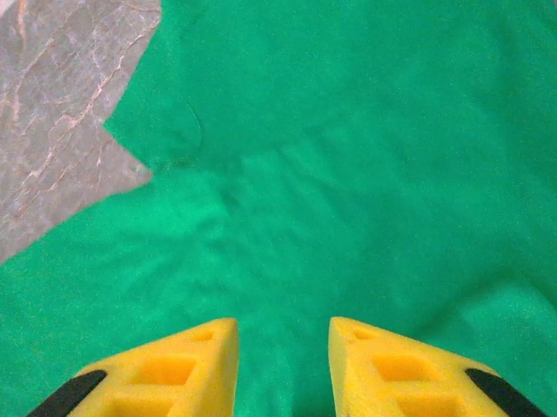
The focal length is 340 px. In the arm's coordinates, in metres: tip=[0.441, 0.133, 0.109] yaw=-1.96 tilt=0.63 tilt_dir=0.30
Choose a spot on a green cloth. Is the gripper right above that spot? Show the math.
Green cloth: at (351, 155)
Where the gripper would land: (354, 279)
Error right in the picture ≈ -0.001 m
Error up in the picture ≈ 0.062 m
Picture right, in the arm's axes = (cos(yaw), sin(yaw)) = (cos(-1.96), sin(-1.96)) = (-0.379, -0.925)
Picture up, in the arm's axes = (-sin(yaw), cos(yaw)) = (0.925, -0.379)
Move = error right × picture right + error up × picture up = -0.001 × (-0.379, -0.925) + 0.062 × (0.925, -0.379) = (0.058, -0.023) m
New position = tip + move = (0.441, 0.133) + (0.058, -0.023) = (0.499, 0.110) m
Length of the move = √(0.058² + (-0.023)²) = 0.062 m
Lined up (within 0.02 m)? 0.062 ≥ 0.02, so no
